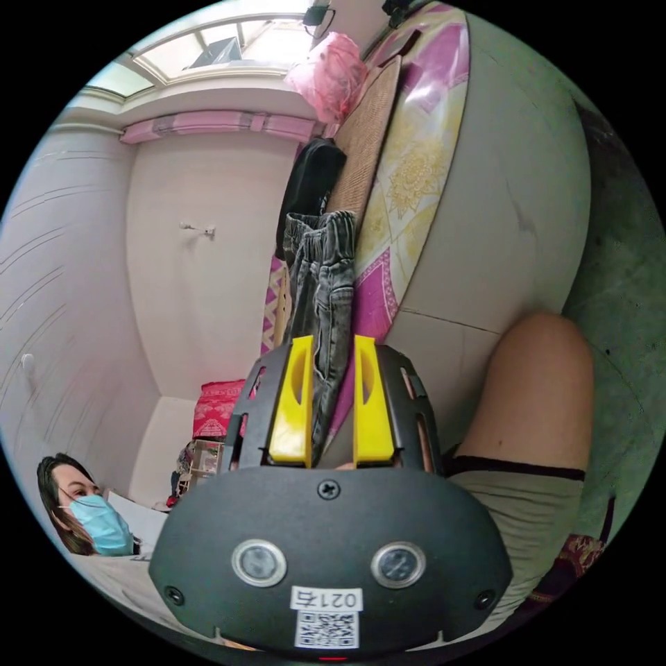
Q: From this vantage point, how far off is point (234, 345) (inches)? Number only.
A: 98.2
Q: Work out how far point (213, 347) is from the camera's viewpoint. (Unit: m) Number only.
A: 2.443
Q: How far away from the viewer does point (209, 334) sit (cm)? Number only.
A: 231.3
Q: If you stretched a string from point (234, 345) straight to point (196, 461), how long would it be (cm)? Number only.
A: 177.1
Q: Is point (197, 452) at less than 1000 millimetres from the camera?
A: no
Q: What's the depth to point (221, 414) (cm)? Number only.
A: 245.2
